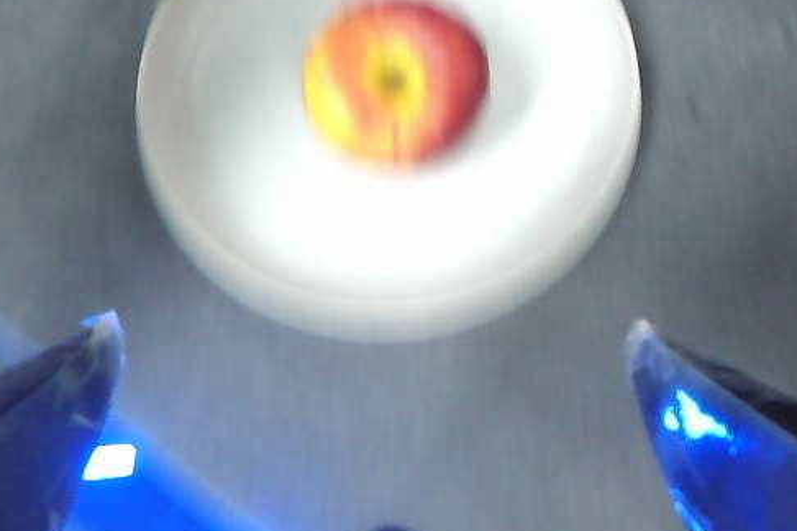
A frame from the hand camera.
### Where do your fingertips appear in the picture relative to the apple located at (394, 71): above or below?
Below

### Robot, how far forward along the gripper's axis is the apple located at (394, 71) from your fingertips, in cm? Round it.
Around 14 centimeters

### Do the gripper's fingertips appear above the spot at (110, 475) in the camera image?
Yes

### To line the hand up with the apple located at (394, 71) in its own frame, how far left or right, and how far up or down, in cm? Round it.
1 centimeter to the right; 2 centimeters up

